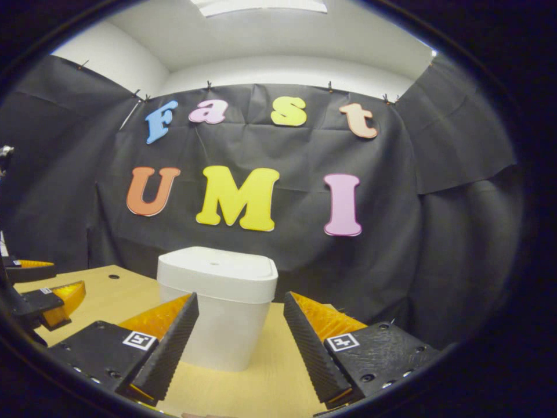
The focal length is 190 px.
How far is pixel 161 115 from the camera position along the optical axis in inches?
34.01

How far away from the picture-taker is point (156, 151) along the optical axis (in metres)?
0.81

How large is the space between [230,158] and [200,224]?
37.4cm

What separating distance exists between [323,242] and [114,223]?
1.06 metres

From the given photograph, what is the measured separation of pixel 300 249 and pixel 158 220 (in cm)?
66.6

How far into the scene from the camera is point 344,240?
2.414 feet

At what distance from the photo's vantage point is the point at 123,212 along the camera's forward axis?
2.376ft

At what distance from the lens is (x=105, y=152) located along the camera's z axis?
71.6 centimetres

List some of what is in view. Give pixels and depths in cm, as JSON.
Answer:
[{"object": "bin", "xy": [217, 307], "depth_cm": 23.2}, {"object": "desk", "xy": [116, 293], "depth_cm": 42.0}]

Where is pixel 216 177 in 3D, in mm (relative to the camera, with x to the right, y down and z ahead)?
(-278, -165, 794)

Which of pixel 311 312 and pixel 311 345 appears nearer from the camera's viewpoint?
pixel 311 345

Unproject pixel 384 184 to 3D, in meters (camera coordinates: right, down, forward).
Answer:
(0.508, -0.132, 0.764)

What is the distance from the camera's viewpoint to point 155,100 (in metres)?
0.90

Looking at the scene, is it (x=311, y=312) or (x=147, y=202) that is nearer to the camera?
(x=311, y=312)

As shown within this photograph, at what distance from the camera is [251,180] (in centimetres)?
79.2

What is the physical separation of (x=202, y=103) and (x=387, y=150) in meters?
1.09

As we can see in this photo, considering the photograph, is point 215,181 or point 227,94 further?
point 227,94

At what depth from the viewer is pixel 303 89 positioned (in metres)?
0.90
